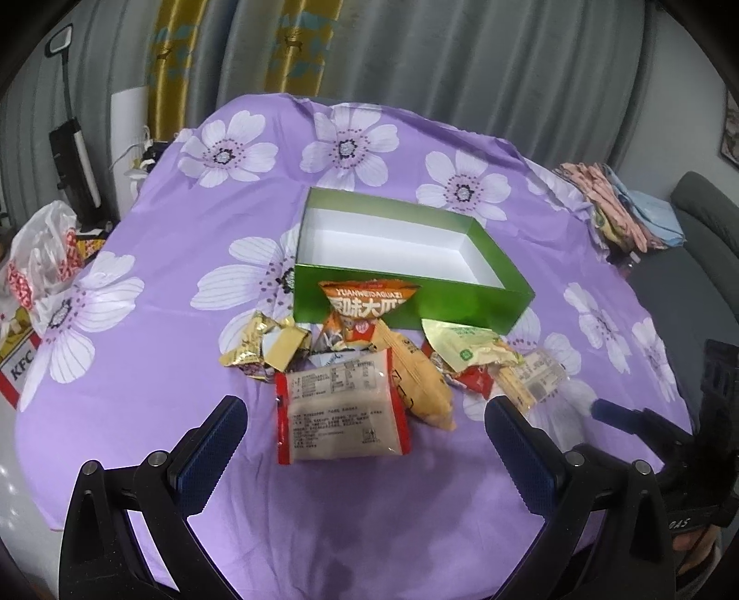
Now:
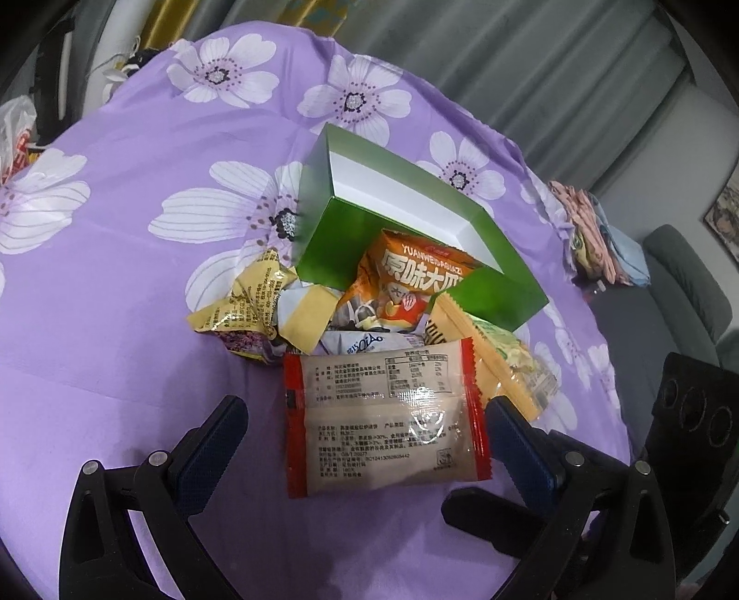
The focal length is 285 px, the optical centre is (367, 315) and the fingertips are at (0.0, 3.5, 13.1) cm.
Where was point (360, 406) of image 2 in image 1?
[314, 401]
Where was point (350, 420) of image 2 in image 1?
[309, 410]
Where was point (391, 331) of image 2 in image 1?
[355, 349]
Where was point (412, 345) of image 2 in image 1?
[358, 357]
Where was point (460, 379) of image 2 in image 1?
[385, 377]
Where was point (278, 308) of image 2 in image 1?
[262, 346]
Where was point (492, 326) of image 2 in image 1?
[473, 329]
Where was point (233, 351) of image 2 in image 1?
[249, 376]
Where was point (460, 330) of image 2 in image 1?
[387, 342]
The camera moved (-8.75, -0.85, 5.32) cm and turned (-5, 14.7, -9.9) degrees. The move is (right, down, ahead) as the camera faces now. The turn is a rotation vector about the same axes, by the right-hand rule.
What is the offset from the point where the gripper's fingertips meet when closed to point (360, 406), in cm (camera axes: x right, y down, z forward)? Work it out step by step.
Same point in image 1: (314, 401)
Lens distortion: small
Without the rotation = (314, 401) rotated by (5, -14.7, 9.9) degrees = (222, 363)
Parallax in x = 222 - 360 = -138 px
Pixels from centre = 222 - 367 = -145 px
Depth = (focal length × move right - pixels from centre × move ahead) / parallax = (285 × (-8.75) - (-145) × 5.32) / (-138) = (-2493.75 - (-771.4)) / (-138) = -1722.35 / (-138) = 12.5 cm
Right of the camera ≈ -0.3 cm
Down from the camera ≈ 4.2 cm
From the fingertips = (right, down, depth) - fingertips = (-0.3, 4.2, 12.5) - (0.0, 3.5, 13.1) = (-0.3, 0.7, -0.6) cm
Is that point where the fingertips would close? yes
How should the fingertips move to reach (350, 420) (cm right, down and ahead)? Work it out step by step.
Same point in image 1: (309, 410)
Lens distortion: small
Without the rotation = (309, 410) rotated by (5, -14.7, 9.9) degrees = (214, 372)
Parallax in x = 214 - 350 = -136 px
Pixels from centre = 214 - 367 = -153 px
Depth = (focal length × move right - pixels from centre × move ahead) / parallax = (285 × (-8.75) - (-153) × 5.32) / (-136) = (-2493.75 - (-813.96)) / (-136) = -1679.79 / (-136) = 12.4 cm
Right of the camera ≈ -0.7 cm
Down from the camera ≈ 4.8 cm
From the fingertips = (right, down, depth) - fingertips = (-0.7, 4.8, 12.4) - (0.0, 3.5, 13.1) = (-0.7, 1.3, -0.7) cm
Is that point where the fingertips would close? maybe
